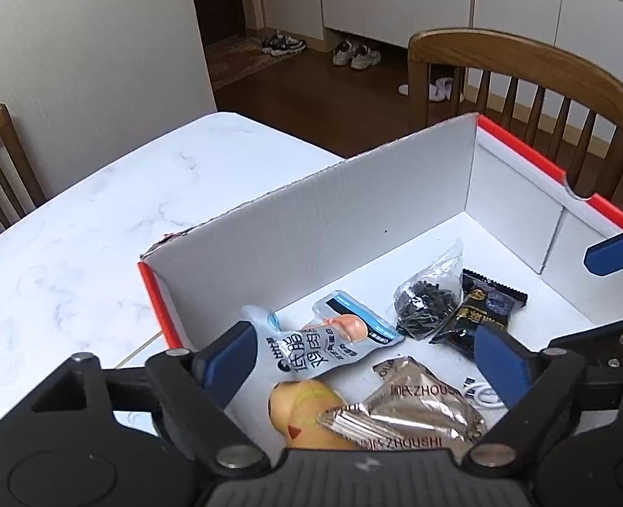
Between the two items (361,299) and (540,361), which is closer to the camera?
(540,361)

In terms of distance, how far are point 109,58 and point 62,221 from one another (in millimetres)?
755

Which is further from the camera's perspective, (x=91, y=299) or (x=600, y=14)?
(x=600, y=14)

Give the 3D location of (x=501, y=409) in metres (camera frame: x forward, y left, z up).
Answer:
(0.262, -0.125, -0.109)

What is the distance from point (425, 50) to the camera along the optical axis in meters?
0.712

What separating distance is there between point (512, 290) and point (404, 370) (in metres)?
0.122

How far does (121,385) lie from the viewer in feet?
0.288

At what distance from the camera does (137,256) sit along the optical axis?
0.411m

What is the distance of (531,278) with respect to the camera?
333mm

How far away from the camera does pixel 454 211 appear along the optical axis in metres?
0.384

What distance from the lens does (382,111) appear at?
6.499 feet

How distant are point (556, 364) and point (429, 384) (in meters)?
0.157

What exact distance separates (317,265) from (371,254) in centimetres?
5.3

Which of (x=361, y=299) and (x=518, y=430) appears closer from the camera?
(x=518, y=430)

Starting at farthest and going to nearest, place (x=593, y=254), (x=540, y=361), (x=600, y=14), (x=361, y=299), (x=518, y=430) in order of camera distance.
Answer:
(x=600, y=14)
(x=361, y=299)
(x=593, y=254)
(x=540, y=361)
(x=518, y=430)

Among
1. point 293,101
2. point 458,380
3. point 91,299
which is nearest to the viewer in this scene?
point 458,380

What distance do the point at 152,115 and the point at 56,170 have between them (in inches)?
13.05

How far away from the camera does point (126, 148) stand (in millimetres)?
1172

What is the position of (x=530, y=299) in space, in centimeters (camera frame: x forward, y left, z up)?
(31.8, -17.6, -4.0)

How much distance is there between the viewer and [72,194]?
0.498m

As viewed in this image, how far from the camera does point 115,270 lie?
402 mm

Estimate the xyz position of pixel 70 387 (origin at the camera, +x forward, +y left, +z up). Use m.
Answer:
(0.084, 0.055, -0.031)

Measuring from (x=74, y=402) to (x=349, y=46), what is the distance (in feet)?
8.503
